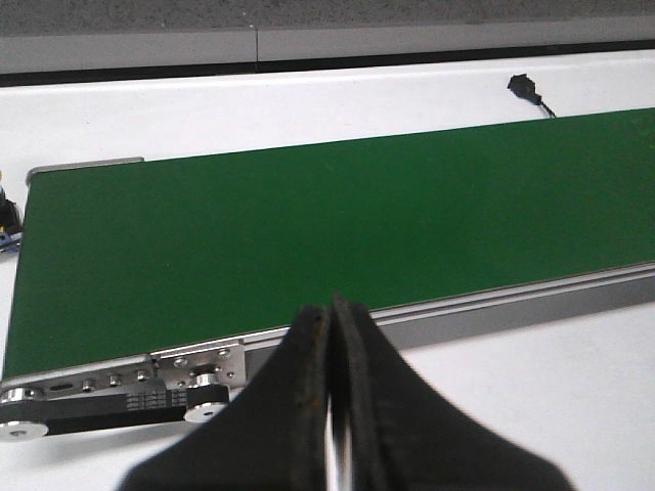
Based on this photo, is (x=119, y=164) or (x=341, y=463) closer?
(x=341, y=463)

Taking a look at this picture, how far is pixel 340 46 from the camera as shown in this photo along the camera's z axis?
55.5 cm

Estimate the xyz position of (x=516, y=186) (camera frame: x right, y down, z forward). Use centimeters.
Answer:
(14.4, -2.8, 38.5)

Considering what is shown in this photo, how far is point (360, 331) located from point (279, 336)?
212 millimetres

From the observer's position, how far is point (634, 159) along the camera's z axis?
41.2 cm

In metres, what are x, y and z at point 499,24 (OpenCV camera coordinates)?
(0.193, -0.224, 0.570)

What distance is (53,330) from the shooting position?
0.29 m

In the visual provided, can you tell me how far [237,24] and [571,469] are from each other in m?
0.47

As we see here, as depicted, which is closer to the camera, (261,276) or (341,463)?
(341,463)

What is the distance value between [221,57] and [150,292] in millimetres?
320

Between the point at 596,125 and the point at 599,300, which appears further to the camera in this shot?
the point at 596,125

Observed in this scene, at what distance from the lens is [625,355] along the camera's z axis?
0.38 metres

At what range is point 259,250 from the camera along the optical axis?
33.3cm

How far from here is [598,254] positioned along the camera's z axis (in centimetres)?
35.2

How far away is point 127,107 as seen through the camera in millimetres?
502

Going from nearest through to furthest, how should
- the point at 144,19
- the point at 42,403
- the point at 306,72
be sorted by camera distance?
the point at 42,403
the point at 144,19
the point at 306,72

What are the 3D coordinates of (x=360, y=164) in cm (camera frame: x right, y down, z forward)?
(2.5, -4.5, 38.7)

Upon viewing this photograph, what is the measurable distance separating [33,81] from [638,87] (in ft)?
2.19

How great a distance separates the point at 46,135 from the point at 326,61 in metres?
0.30

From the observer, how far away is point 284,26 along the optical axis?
51.7 cm

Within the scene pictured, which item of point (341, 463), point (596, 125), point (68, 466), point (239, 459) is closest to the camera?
point (239, 459)

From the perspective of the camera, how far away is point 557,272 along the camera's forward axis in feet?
1.11

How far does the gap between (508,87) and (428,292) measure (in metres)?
0.34
